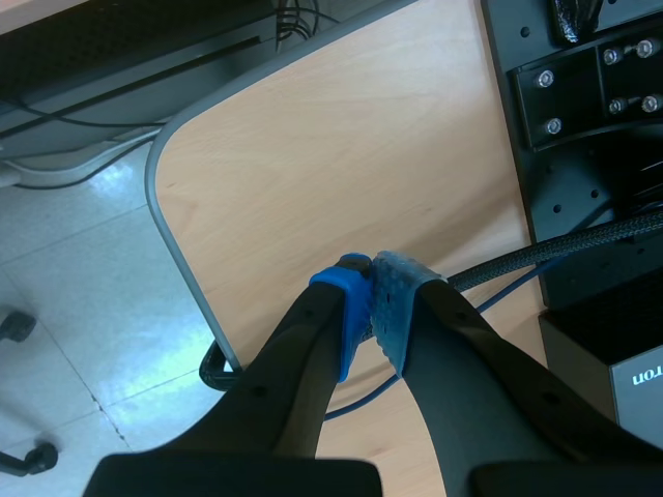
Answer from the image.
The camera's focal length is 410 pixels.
what depth is the point at 358,271 at
Roughly is fine.
12 cm.
What's the depth of the point at 64,64 in this frame? Roughly is fine.
38 cm.
Tell me the distance from the viewpoint to the point at 581,383. Roughly is fine.
29 cm.
Is the point at 198,126 at a shallower depth than the point at 9,234? Write 1 for yes and 0 for no.
1
The point at 474,128 — depth? Roughly is fine.
28 cm.
How far back from the lens is the point at 413,77? Roughly is fine.
26 cm.
